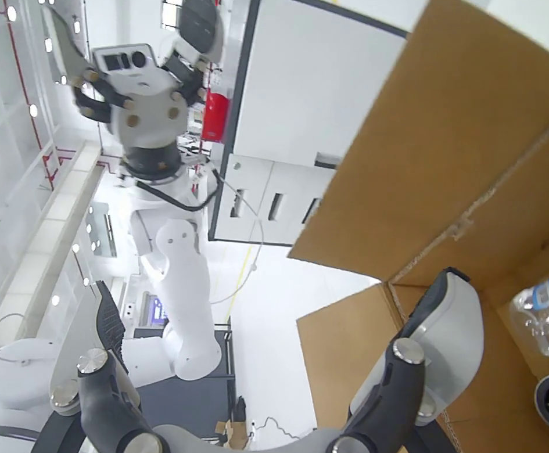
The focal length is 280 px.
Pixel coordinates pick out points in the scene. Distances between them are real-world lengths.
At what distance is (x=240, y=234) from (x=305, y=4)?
0.665m

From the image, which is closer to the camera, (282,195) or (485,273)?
(485,273)

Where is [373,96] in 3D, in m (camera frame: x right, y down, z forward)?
(0.247, -0.319, 0.757)

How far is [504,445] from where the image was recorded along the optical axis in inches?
9.05

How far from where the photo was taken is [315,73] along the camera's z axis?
0.696m

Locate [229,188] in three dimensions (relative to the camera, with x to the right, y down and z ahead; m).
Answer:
(-0.142, -0.100, 0.861)

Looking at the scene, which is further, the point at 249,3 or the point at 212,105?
the point at 212,105

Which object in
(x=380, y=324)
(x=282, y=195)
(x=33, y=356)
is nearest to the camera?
(x=380, y=324)

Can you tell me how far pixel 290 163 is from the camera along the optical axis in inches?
33.50

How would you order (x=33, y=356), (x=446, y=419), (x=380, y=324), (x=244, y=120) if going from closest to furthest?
(x=446, y=419) < (x=380, y=324) < (x=33, y=356) < (x=244, y=120)

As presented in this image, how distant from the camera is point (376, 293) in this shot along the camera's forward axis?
1.066 ft

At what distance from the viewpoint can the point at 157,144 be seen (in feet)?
0.916

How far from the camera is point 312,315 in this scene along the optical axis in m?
0.355

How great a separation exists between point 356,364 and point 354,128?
0.660m

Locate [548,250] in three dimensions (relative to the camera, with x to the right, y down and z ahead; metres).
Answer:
(0.297, 0.027, 0.318)

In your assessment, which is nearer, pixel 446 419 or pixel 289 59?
pixel 446 419

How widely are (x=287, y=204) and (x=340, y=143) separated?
25.0cm

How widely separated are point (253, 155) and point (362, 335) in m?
0.601

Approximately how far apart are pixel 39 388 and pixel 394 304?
485 millimetres

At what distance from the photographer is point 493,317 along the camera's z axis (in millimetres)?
343

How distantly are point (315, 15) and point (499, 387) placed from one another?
2.318 feet

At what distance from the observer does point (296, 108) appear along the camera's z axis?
73.9 centimetres

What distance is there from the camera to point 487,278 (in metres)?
0.351
